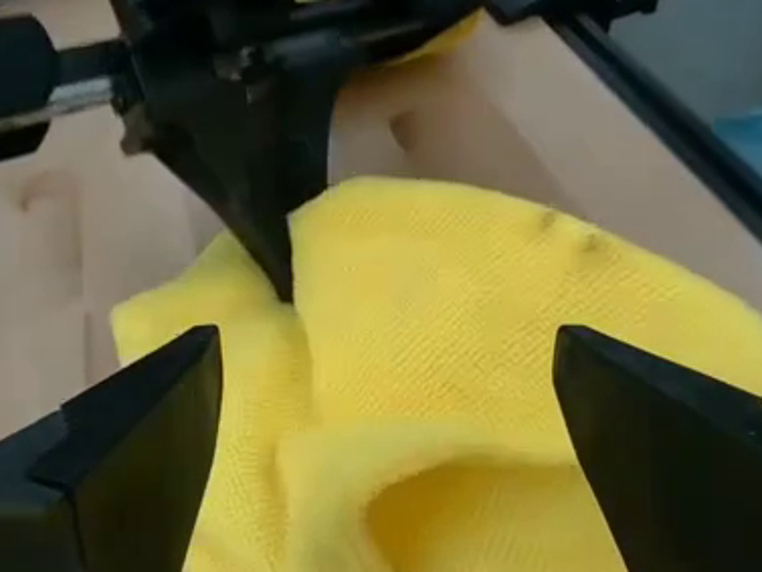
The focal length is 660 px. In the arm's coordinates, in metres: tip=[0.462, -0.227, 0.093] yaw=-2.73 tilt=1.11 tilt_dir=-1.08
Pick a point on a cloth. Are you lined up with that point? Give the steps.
Cloth: pixel (397, 500)
Where the gripper would land if lowered straight down: (422, 551)
Error right in the image ≈ -0.005 m
Error up in the image ≈ 0.010 m
Image right, in the arm's axes = (cos(yaw), sin(yaw)) = (cos(-2.73), sin(-2.73)) = (-0.916, -0.400)
Image up, in the arm's axes = (-sin(yaw), cos(yaw)) = (0.400, -0.916)
Move = error right · image right + error up · image up = -0.005 · (-0.916, -0.400) + 0.010 · (0.400, -0.916) = (0.009, -0.007) m
Target = tip + move = (0.462, -0.227) + (0.009, -0.007) = (0.471, -0.234) m
Distance to move = √(0.009² + (-0.007)²) = 0.011 m
Lined up (within 0.02 m)? 0.011 < 0.02, so yes
